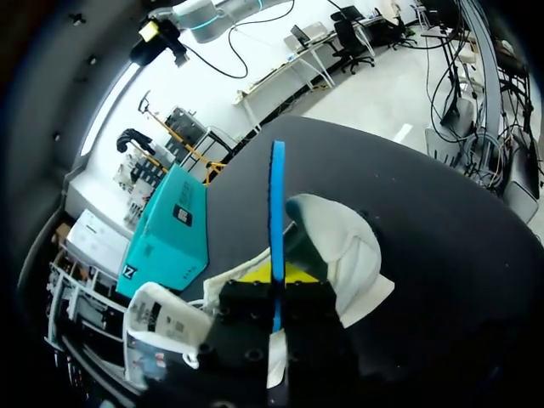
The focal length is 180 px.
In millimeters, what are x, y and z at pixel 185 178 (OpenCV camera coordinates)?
(-315, -76, 566)

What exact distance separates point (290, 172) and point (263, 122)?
300.4cm

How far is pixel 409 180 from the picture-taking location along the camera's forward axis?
0.589ft

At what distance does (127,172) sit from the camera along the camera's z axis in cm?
255.0

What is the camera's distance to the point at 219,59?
2.125 meters

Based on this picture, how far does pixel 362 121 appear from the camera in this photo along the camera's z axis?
148.4 centimetres

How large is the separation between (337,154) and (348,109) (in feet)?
6.172

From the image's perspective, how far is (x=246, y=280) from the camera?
9.0 centimetres

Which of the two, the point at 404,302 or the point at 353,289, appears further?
the point at 404,302

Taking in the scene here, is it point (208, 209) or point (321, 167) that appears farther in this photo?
point (208, 209)

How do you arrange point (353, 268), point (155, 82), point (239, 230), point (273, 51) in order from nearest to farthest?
point (353, 268) < point (239, 230) < point (155, 82) < point (273, 51)

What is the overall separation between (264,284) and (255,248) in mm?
211

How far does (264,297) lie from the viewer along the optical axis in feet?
0.238

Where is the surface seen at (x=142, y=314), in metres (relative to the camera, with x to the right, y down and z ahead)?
(-0.100, 0.086, 0.084)

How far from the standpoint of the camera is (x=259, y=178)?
1.371ft

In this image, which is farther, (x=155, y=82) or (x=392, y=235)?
(x=155, y=82)

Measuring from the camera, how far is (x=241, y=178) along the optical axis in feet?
1.597

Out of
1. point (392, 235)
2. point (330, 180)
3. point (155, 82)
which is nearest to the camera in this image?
point (392, 235)

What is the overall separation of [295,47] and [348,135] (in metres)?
3.306

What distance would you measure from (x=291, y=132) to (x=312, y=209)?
15.76 inches

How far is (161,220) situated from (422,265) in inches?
17.10

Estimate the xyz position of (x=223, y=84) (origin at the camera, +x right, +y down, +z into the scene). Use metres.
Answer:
(-0.859, -1.873, 2.380)

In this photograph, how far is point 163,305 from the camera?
102 mm
